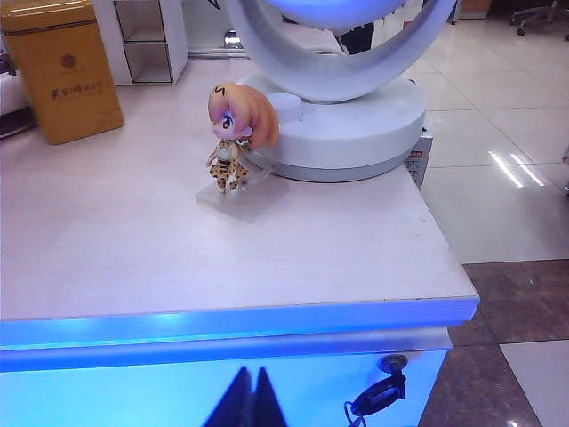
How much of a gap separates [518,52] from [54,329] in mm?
4142

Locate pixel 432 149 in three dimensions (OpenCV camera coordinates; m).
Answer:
(0.744, -0.324, 2.111)

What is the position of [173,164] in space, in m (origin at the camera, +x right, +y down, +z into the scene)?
(-0.117, -0.049, 0.410)

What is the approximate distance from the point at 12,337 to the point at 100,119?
271 millimetres

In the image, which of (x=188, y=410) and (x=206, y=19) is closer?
(x=188, y=410)

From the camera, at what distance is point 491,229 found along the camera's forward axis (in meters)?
1.58

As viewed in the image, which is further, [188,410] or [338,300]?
[188,410]

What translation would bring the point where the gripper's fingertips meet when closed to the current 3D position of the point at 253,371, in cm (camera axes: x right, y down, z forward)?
(-1.9, 8.6, 21.9)

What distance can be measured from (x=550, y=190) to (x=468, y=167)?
357 millimetres

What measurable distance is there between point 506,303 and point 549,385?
27.3cm

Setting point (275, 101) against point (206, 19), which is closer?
point (275, 101)

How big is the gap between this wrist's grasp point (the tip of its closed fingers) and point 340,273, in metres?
0.20

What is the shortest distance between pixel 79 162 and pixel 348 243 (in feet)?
0.95

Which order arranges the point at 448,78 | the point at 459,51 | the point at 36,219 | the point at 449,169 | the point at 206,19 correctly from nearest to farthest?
the point at 36,219, the point at 206,19, the point at 449,169, the point at 448,78, the point at 459,51

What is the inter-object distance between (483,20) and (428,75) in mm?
2036

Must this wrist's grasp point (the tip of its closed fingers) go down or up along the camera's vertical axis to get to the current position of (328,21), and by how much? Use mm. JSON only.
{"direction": "up", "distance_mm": 182}

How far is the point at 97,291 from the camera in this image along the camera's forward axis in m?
0.28

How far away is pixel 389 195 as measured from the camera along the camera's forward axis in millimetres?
365

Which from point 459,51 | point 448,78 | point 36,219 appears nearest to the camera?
point 36,219

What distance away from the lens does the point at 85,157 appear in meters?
0.42

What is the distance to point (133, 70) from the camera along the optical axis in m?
0.57

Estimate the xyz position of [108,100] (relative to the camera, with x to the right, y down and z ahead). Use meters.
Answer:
(-0.202, -0.125, 0.453)

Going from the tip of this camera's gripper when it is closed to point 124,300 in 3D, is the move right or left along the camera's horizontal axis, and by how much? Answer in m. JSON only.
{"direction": "left", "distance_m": 0.101}

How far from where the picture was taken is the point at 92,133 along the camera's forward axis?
459mm

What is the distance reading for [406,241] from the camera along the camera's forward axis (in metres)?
0.32

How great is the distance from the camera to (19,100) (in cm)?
44.6

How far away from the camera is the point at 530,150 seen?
209.8cm
